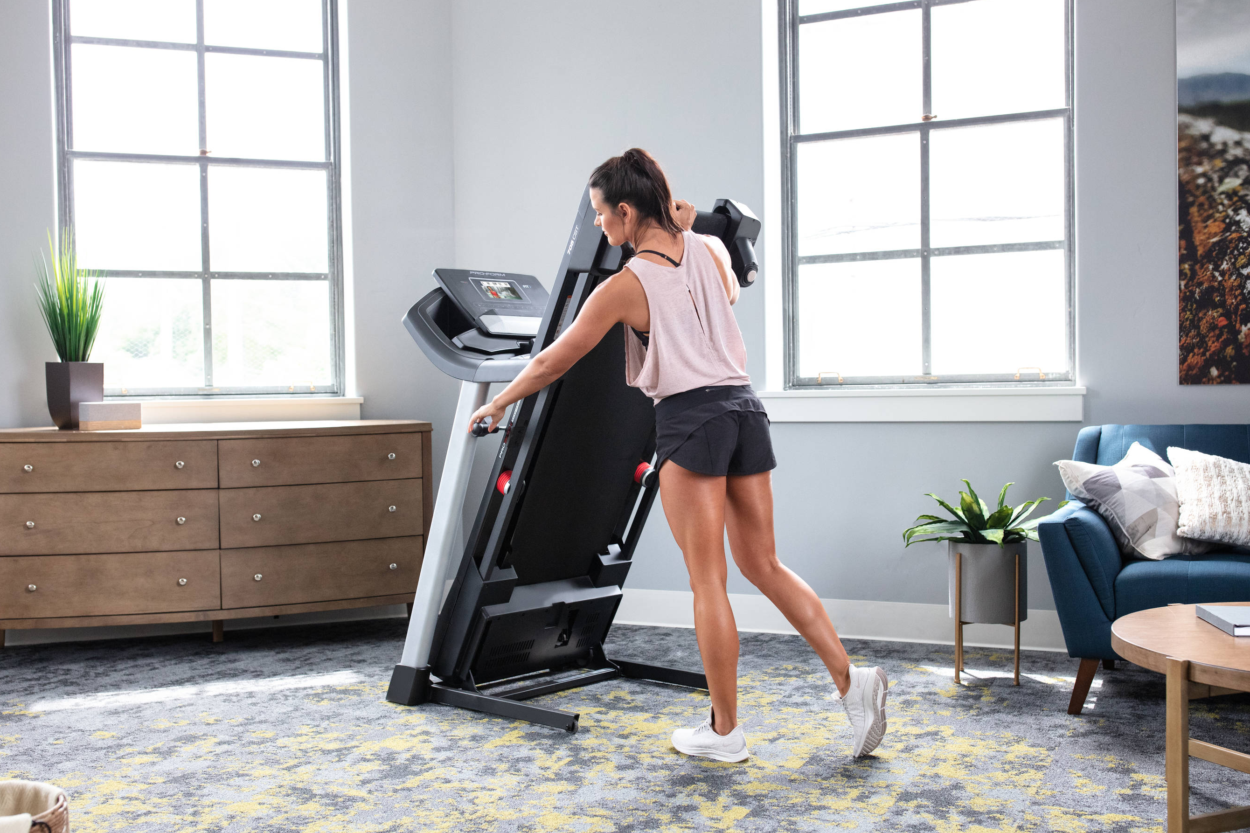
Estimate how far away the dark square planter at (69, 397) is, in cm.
393.8
